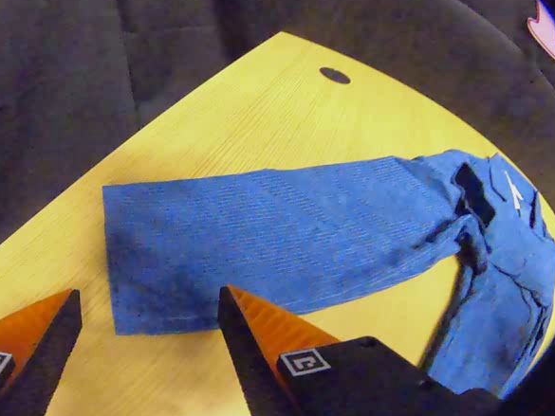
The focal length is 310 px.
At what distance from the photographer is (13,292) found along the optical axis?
14.4cm

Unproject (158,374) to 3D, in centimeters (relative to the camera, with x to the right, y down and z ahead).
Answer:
(-6.1, 12.2, 15.5)

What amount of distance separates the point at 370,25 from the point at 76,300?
64.1 centimetres

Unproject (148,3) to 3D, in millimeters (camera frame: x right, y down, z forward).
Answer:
(-215, -488, 457)

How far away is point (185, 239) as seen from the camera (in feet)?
0.710

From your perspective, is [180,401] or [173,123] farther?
[173,123]

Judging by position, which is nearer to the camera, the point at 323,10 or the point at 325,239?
the point at 325,239

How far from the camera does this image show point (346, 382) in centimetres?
7.7

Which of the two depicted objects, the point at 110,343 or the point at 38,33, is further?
the point at 38,33

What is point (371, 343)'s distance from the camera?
0.100 metres

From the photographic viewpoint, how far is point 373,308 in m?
0.238

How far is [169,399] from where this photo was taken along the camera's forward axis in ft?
0.486

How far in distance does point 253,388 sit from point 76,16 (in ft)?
2.153

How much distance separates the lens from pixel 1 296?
13.8 cm

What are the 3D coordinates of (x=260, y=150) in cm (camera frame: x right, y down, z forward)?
(-1.6, -6.6, 30.7)

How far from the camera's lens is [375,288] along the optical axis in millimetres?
246

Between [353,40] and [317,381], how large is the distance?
629mm

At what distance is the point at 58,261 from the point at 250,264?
0.468 feet

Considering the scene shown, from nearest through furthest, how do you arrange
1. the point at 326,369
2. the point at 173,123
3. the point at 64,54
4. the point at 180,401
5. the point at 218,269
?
1. the point at 326,369
2. the point at 180,401
3. the point at 218,269
4. the point at 173,123
5. the point at 64,54

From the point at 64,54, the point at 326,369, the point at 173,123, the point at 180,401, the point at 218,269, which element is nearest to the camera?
the point at 326,369

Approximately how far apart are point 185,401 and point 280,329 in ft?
0.332

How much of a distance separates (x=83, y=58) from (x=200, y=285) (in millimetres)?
579

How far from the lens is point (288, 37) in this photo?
0.543m
